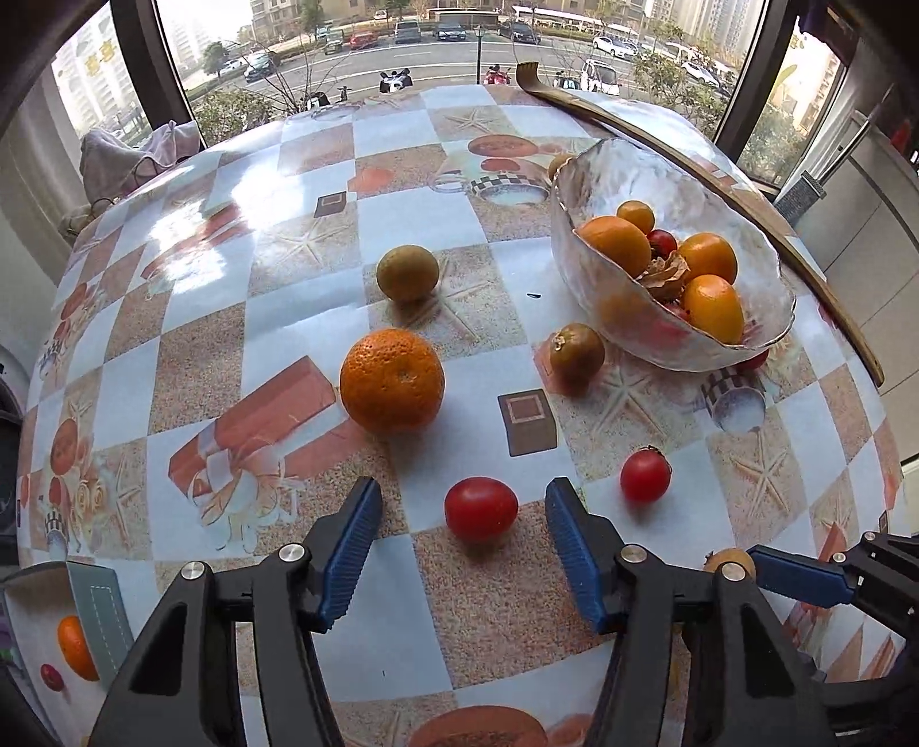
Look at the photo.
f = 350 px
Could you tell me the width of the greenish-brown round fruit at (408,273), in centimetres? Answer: 2.8 centimetres
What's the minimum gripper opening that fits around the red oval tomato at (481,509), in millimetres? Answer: 23 millimetres
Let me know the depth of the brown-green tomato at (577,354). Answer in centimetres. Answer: 12.9 centimetres
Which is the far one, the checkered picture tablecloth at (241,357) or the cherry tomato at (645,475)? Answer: the checkered picture tablecloth
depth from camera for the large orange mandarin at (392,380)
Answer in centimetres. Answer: 10.9 centimetres
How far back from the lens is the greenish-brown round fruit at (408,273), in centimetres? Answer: 14.1 centimetres
